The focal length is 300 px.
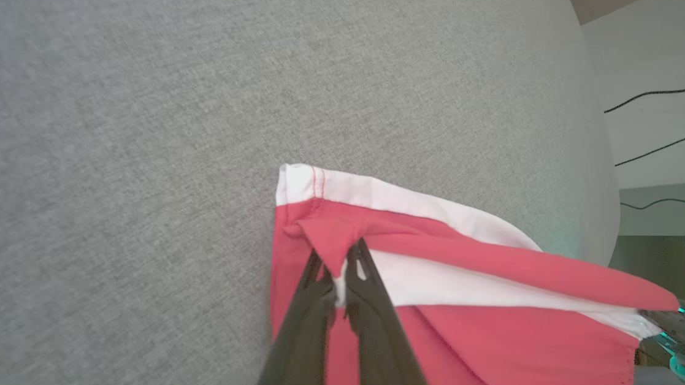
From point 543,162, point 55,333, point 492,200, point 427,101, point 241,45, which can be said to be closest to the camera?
point 55,333

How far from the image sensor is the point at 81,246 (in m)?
0.10

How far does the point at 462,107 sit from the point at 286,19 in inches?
5.31

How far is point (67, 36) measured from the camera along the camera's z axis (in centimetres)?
10.8

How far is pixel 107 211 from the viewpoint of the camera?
0.330ft

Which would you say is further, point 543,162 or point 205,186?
point 543,162

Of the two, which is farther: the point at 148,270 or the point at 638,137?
the point at 638,137

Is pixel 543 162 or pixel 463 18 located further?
pixel 543 162

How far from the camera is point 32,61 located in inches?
3.91

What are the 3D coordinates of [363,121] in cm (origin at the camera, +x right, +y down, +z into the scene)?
(1.2, -3.9, 16.9)

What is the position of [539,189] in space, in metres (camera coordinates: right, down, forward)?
(0.184, -0.003, 0.279)

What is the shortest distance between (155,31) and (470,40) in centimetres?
22.5

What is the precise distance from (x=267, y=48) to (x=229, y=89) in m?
0.03

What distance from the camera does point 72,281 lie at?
0.09 metres

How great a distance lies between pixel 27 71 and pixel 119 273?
0.249ft

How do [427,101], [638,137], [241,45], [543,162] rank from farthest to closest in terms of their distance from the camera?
[638,137] > [543,162] > [427,101] > [241,45]

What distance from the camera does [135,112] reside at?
11.2 centimetres

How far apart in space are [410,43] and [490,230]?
5.29 inches

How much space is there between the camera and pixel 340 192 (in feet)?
0.48

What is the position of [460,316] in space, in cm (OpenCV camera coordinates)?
(6.5, 6.9, 16.1)

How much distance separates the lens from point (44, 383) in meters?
0.08

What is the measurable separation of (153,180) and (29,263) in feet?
0.15

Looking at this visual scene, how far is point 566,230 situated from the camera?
12.39 inches
